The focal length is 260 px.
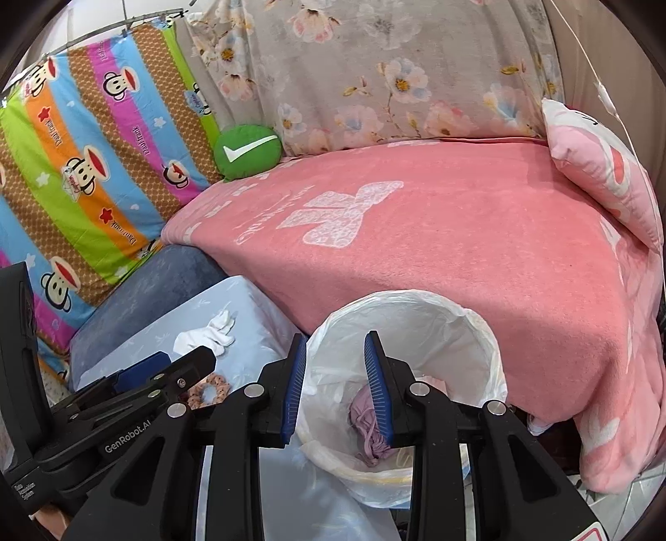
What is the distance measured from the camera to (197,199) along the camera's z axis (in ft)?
3.46

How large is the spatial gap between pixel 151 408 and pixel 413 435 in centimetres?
10.1

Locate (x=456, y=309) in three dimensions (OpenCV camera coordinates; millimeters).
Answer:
(151, 37, 294)

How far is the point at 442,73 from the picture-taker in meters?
0.55

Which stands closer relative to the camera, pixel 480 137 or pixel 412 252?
pixel 412 252

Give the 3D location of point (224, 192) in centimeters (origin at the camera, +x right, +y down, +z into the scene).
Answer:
(-49.0, -38.5, 102.3)

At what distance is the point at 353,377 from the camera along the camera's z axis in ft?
1.30

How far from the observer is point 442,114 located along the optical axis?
26.45 inches

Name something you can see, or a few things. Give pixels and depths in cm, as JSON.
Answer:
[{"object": "white liner", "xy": [419, 298], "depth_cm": 32.9}, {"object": "white glove", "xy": [207, 333], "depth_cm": 39.3}, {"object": "purple cloth", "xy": [363, 412], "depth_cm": 39.4}]

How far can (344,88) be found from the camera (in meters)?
0.77

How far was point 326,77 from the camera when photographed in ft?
2.48

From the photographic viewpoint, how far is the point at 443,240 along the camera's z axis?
36.8cm

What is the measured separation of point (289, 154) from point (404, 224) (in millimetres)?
996

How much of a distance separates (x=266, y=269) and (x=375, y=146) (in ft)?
2.19

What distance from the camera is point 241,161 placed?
1114mm

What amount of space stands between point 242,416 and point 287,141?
1279mm

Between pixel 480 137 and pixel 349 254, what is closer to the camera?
pixel 349 254
